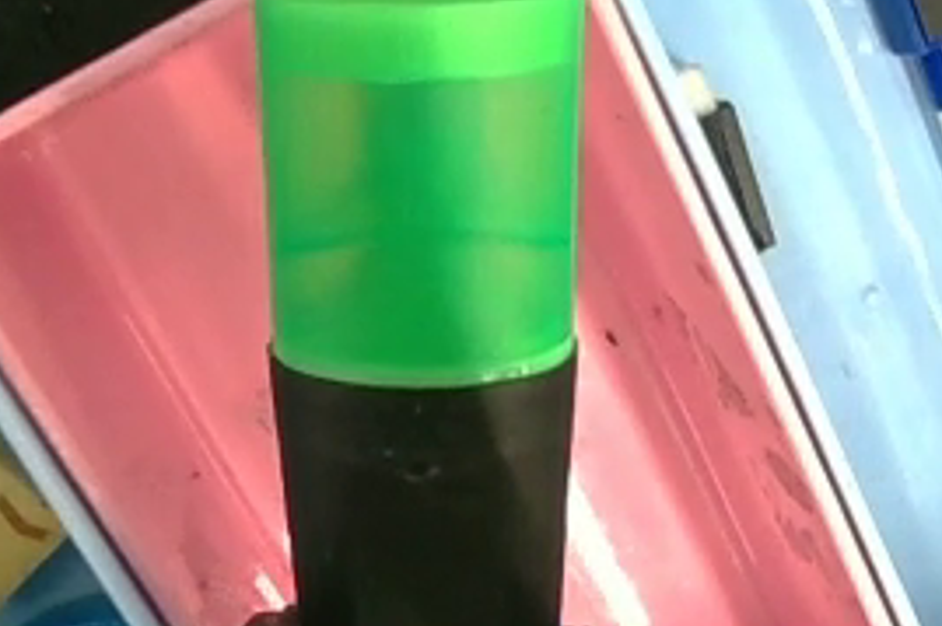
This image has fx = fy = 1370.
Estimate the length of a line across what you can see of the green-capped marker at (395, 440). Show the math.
Physical span ~ 2.5 cm
Endpoints: (281, 440), (569, 440)
Span in pixels = 569 - 281 = 288 px
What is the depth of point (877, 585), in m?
0.162
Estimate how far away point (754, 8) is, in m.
0.210
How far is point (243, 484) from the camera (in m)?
0.219
